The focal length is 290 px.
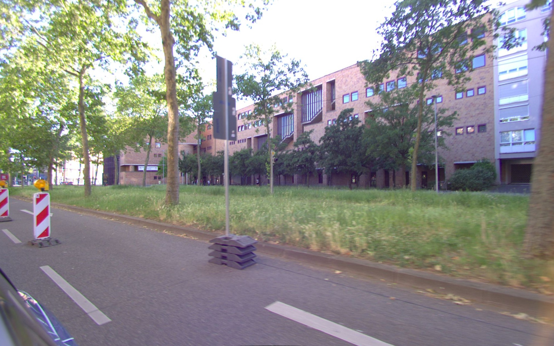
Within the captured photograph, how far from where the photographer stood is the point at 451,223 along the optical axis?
610cm

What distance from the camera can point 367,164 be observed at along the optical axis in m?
39.4

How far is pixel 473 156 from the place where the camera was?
34693 mm

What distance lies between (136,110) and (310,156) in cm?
2514

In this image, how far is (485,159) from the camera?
32.2 metres

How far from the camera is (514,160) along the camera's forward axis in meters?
35.1

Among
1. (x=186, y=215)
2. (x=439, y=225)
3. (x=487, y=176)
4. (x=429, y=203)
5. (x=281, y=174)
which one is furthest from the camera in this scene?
(x=281, y=174)

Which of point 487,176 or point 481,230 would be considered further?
point 487,176

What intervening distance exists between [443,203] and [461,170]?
964 inches

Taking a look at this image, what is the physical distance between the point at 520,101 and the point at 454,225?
35.6 meters

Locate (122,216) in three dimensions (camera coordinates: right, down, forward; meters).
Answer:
(-5.55, 1.60, 10.64)

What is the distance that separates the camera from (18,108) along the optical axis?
2194 centimetres

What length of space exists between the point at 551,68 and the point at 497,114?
3646 centimetres

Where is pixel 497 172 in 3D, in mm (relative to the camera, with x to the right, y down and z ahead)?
(25583, 12, 32751)

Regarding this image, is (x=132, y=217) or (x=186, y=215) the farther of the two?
(x=132, y=217)

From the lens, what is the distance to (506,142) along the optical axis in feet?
106

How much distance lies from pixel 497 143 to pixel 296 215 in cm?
3587

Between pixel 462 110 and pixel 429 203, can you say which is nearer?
pixel 429 203

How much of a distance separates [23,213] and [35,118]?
17219mm

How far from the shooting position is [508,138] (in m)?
32.3

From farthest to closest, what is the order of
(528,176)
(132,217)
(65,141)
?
(528,176) → (65,141) → (132,217)

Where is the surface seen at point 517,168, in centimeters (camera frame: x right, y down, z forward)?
(3158, -39, 3712)

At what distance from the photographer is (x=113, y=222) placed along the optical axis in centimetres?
1029
